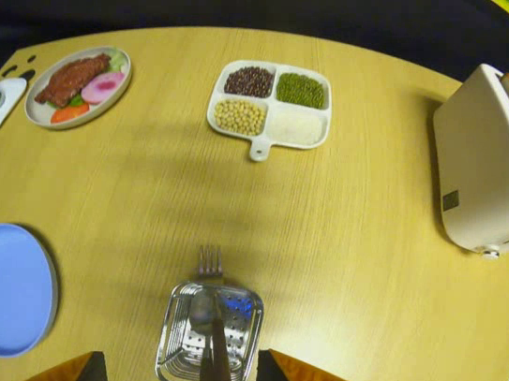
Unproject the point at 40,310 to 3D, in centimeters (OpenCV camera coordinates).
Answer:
(-26.3, 16.6, 28.6)

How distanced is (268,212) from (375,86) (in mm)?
292

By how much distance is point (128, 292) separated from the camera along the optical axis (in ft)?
1.019

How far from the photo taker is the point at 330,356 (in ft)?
0.902

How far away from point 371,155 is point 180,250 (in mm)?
271

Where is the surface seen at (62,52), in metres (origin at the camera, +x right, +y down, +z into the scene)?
(-0.391, -0.383, 0.528)

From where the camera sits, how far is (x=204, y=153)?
387 millimetres

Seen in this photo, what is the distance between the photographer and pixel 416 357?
0.881 feet

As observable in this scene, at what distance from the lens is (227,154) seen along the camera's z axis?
383mm

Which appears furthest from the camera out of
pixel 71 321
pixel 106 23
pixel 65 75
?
pixel 106 23

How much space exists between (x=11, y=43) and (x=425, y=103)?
37.86 inches

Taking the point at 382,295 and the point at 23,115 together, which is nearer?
the point at 382,295

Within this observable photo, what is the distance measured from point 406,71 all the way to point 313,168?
12.12 inches

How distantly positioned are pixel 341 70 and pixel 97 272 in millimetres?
487

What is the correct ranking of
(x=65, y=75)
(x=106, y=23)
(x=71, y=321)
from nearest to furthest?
(x=71, y=321)
(x=65, y=75)
(x=106, y=23)

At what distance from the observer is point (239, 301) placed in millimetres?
215

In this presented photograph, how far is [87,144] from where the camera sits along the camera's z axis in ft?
1.320

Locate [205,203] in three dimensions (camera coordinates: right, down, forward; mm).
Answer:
(-56, 17, 355)

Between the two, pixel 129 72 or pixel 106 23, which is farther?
pixel 106 23

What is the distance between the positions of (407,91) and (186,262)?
44.2 cm

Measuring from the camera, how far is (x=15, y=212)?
356mm

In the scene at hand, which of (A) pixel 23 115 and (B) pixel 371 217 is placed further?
(A) pixel 23 115

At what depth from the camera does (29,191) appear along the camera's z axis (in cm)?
37.0
